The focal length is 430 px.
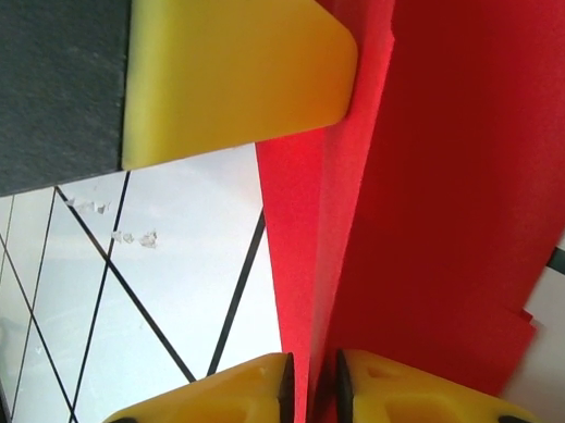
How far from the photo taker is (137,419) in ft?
0.213

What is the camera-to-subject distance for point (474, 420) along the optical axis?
0.060 meters

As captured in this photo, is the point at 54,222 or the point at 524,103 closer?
the point at 524,103

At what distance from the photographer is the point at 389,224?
0.094 meters

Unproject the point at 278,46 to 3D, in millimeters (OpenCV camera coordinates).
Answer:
(-1, -24, 64)

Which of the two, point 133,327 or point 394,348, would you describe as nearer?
point 394,348

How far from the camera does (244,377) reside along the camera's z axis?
0.254ft

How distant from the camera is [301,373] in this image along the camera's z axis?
4.67 inches

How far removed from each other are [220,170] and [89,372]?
153mm

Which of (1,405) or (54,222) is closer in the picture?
(54,222)

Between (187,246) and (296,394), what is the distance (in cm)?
7.4

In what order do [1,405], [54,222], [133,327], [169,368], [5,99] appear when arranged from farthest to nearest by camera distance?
[1,405] > [54,222] > [133,327] > [169,368] > [5,99]

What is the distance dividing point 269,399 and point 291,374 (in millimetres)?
18

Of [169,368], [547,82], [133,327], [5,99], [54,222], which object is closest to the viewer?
[5,99]

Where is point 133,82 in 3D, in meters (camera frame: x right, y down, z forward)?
(-0.019, -0.016, 0.055)

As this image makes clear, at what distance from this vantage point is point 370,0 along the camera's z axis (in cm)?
7.4

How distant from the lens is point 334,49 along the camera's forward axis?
7.1 centimetres

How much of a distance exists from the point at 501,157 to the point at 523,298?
2.7 centimetres

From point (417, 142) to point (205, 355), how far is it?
10.9 cm

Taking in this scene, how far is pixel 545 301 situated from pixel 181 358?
0.133 metres

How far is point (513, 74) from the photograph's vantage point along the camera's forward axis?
0.081 m

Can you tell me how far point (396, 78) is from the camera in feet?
0.313

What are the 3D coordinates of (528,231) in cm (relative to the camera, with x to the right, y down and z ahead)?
(4.6, 0.4, 7.7)
